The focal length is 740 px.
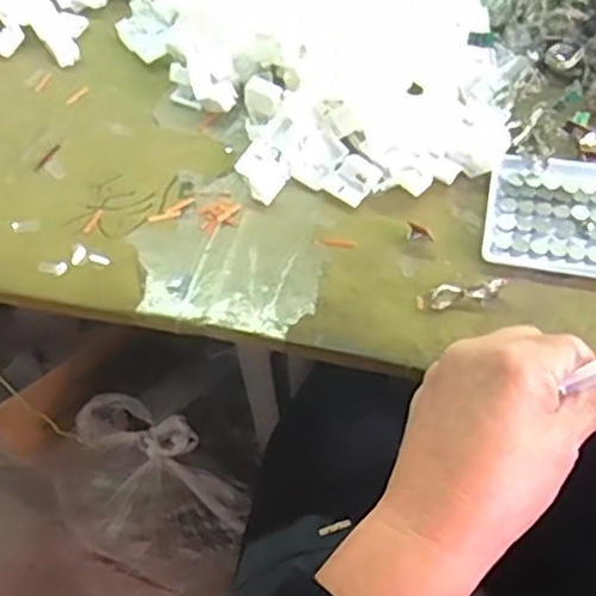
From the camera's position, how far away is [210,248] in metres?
0.490

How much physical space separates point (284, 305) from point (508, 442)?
0.217 metres

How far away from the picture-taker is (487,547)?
0.267m

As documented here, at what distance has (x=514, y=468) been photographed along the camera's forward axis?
26.9 cm

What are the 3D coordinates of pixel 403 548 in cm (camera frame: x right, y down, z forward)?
(3.9, 9.3, 26.7)

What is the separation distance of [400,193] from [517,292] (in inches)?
4.19

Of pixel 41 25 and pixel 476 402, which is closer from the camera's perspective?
pixel 476 402

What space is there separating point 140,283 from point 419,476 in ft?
0.846

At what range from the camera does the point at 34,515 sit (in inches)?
46.08

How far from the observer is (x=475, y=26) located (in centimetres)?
56.0

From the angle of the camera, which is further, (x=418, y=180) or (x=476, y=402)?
(x=418, y=180)

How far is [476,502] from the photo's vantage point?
266 millimetres

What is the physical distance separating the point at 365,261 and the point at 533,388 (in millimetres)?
216

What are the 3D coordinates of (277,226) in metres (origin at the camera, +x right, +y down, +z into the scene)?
(-0.014, -0.047, 0.502)

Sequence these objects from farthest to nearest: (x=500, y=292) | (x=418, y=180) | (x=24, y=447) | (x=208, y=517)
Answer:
(x=24, y=447) > (x=208, y=517) > (x=418, y=180) > (x=500, y=292)

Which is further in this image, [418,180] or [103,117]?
[103,117]

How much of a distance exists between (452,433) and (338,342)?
0.579 ft

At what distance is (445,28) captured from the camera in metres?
0.564

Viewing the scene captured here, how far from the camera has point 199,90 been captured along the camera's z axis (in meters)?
0.555

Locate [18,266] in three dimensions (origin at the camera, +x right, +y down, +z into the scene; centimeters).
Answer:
(-18.0, -2.0, 48.5)

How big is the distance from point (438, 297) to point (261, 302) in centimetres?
10.9

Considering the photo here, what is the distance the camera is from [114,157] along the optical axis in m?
0.542

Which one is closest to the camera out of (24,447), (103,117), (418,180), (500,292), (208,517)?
(500,292)
